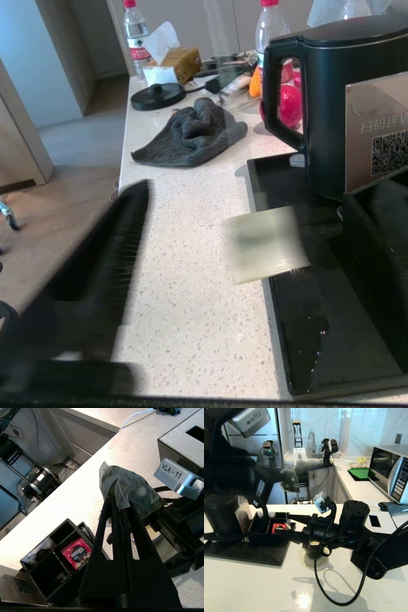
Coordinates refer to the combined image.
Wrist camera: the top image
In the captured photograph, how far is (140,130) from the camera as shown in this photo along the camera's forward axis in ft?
2.646

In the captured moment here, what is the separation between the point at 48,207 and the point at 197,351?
7.055 ft

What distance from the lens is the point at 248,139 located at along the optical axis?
0.685 metres

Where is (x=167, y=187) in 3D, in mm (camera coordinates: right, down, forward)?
(-56, -28, 603)

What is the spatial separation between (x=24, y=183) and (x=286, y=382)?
2587 millimetres

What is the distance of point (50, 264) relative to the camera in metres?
1.809

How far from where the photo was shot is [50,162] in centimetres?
268.1

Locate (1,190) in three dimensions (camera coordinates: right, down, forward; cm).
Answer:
(-132.4, -9.3, 254.2)

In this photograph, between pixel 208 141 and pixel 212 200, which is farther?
pixel 208 141

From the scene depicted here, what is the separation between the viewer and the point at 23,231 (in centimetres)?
212.7

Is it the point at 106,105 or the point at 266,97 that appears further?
the point at 106,105

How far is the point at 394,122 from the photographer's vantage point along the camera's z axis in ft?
1.180

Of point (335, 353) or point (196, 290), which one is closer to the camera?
point (335, 353)

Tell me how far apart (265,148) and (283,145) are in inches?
1.23

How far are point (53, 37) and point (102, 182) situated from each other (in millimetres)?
1637

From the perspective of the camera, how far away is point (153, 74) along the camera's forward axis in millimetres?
950

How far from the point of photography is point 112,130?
3.059 m
